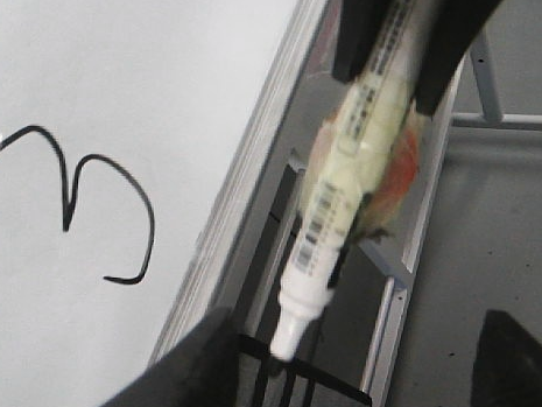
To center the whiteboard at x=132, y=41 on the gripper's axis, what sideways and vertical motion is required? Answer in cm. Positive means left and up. 11.6, 3.6
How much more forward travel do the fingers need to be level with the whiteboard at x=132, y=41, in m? 0.218
